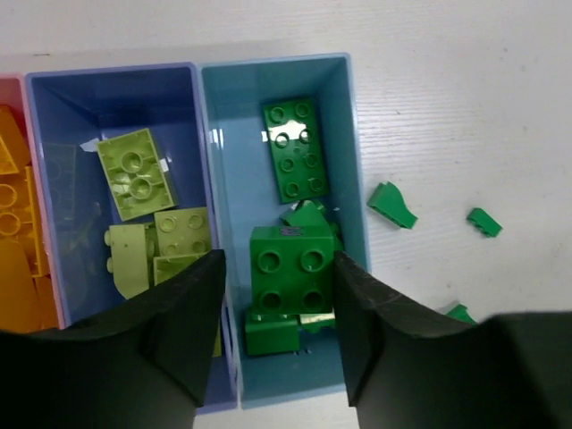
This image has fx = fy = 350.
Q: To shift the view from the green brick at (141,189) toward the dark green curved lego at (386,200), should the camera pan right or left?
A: right
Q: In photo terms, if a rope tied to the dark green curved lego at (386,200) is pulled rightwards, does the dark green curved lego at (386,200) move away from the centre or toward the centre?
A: away from the centre
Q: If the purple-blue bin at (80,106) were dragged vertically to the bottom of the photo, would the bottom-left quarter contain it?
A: yes
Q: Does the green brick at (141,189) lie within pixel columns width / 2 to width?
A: no
